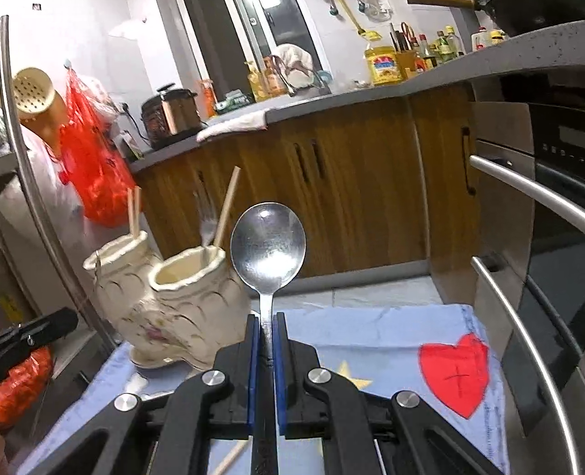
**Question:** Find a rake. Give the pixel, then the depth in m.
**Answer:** Can't see any rake

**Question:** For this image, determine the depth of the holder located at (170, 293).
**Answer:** 0.224 m

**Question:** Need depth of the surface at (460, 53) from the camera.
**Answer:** 0.860 m

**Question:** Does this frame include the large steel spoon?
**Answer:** Yes

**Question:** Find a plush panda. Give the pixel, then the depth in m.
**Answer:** Plush panda not found

